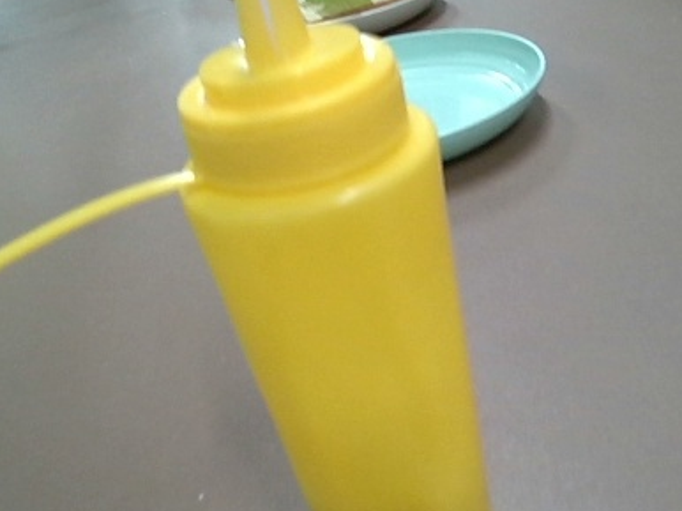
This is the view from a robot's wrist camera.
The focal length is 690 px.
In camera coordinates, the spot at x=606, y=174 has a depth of 35cm.
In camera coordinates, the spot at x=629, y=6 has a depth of 56cm.
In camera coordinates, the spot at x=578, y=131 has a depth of 40cm.
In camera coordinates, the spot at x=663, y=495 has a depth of 19cm.
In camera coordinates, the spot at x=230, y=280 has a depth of 12cm.
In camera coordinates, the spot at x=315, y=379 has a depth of 12cm.
